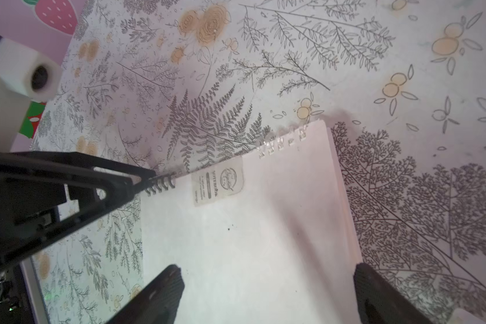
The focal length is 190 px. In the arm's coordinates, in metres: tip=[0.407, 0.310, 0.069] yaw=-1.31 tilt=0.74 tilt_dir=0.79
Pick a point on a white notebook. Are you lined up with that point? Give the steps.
White notebook: pixel (262, 247)
Where the gripper would land if lowered vertically: (296, 252)
Offset right in the picture ~ -0.027 m
Offset up in the picture ~ 0.001 m
Picture right, in the arm's axes = (cos(yaw), sin(yaw)) = (cos(-1.31), sin(-1.31)) = (0.258, -0.966)
Picture up, in the arm's axes = (-sin(yaw), cos(yaw)) = (0.966, 0.258)
Move = offset right * picture right + offset up * picture up = -0.027 * (0.258, -0.966) + 0.001 * (0.966, 0.258) = (-0.006, 0.026) m
New position = tip + move = (0.407, 0.310) + (-0.006, 0.026) = (0.401, 0.336) m
Distance to move = sqrt((-0.006)**2 + 0.026**2) = 0.027 m
Lined up (within 0.02 m)? 0.027 >= 0.02, so no
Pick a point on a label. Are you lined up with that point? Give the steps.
Label: pixel (218, 182)
Where the gripper would land if lowered vertically: (296, 252)
Offset right in the picture ~ -0.076 m
Offset up in the picture ~ 0.049 m
Picture right, in the arm's axes = (cos(yaw), sin(yaw)) = (cos(-1.31), sin(-1.31)) = (0.258, -0.966)
Picture up, in the arm's axes = (-sin(yaw), cos(yaw)) = (0.966, 0.258)
Move = offset right * picture right + offset up * picture up = -0.076 * (0.258, -0.966) + 0.049 * (0.966, 0.258) = (0.028, 0.086) m
New position = tip + move = (0.407, 0.310) + (0.028, 0.086) = (0.435, 0.396) m
Distance to move = sqrt(0.028**2 + 0.086**2) = 0.090 m
Lined up (within 0.02 m)? 0.090 >= 0.02, so no
